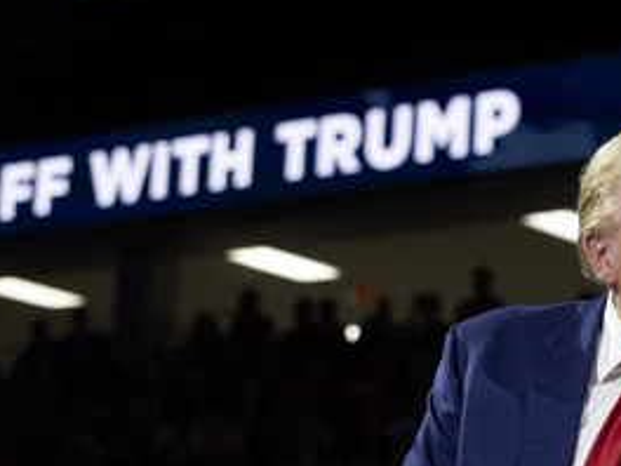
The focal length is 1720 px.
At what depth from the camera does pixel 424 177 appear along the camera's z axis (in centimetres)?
848

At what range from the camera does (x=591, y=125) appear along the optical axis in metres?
8.13

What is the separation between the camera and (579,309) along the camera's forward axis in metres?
2.16

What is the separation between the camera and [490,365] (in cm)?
212

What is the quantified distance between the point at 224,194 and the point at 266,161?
0.30 meters

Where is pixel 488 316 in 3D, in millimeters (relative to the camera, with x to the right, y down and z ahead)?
(225, 106, 2175)

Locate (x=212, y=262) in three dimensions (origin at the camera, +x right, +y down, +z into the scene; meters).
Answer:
(-0.74, 0.22, 13.31)

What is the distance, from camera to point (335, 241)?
11.8 m

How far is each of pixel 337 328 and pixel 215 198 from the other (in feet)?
6.27

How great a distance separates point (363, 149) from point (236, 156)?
815mm

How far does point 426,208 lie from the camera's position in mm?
8896

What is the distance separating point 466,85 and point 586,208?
21.3 ft

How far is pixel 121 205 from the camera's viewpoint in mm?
9643

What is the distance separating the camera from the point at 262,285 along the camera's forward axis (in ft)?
45.3

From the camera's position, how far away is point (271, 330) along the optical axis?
11261 millimetres

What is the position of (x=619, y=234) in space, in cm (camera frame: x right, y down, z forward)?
(36, 0, 200)

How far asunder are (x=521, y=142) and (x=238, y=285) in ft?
19.8

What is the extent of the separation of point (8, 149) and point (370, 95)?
97.9 inches
